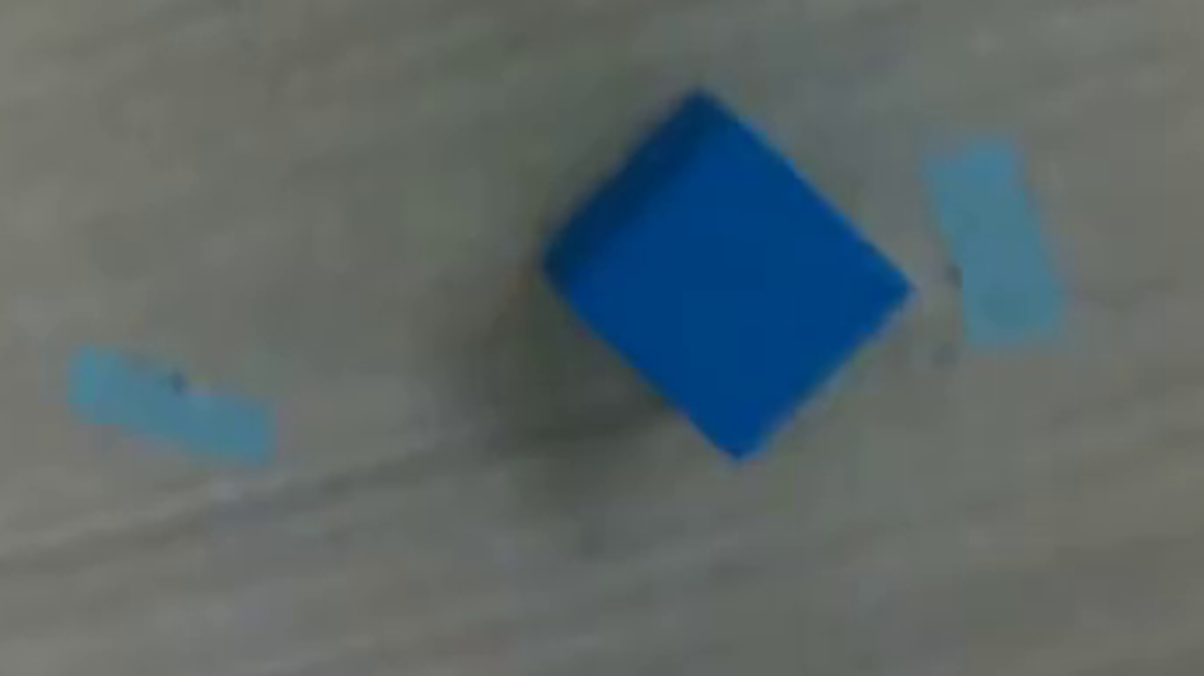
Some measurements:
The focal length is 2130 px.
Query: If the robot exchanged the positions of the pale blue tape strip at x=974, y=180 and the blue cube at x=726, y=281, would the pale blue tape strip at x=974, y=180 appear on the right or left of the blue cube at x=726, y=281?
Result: left
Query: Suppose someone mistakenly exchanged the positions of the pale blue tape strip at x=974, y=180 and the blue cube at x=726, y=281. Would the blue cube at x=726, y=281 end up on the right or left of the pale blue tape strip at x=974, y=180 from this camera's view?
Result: right
